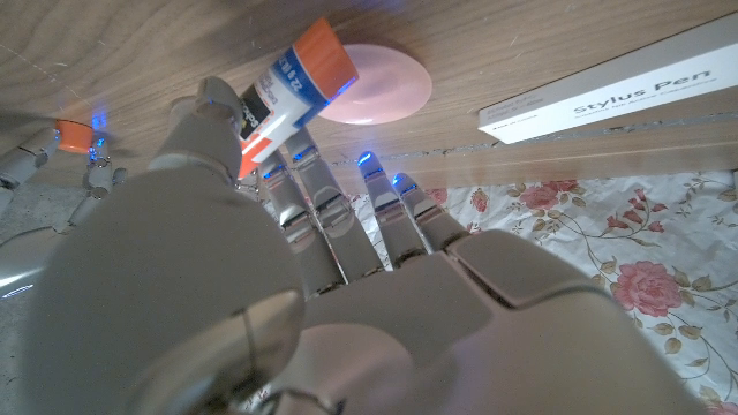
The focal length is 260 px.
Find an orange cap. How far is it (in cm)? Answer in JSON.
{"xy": [318, 47], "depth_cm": 11.0}
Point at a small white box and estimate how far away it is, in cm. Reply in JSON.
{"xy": [631, 92], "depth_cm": 17.3}
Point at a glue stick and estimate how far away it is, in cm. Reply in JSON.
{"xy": [311, 75], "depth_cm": 11.3}
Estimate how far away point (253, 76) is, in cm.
18.8
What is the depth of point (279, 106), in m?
0.12
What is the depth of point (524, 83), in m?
0.19
